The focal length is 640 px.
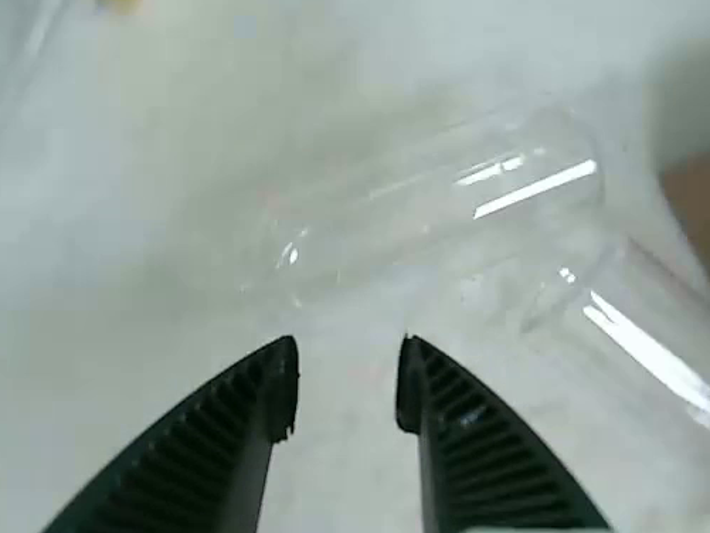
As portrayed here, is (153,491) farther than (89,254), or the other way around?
(89,254)

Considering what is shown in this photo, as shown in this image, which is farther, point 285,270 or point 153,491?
point 285,270

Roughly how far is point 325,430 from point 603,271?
0.357 ft

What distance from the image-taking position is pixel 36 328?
0.190 meters

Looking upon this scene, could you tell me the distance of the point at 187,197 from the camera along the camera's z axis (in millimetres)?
203

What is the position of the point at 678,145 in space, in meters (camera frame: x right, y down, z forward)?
(0.116, -0.043, 0.231)

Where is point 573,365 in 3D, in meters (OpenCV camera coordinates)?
(0.073, 0.033, 0.213)

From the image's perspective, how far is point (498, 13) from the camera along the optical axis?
22.6cm

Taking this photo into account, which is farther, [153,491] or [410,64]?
[410,64]

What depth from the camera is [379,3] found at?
218 millimetres

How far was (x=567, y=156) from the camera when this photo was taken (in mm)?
224

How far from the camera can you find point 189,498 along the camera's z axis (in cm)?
9.1

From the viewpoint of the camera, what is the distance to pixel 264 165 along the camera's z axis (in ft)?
0.682

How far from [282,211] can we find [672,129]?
143 millimetres

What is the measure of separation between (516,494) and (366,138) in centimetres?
14.5

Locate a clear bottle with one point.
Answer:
[432, 217]

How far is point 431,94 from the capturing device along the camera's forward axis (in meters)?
0.219

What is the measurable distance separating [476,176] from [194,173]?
0.305 ft
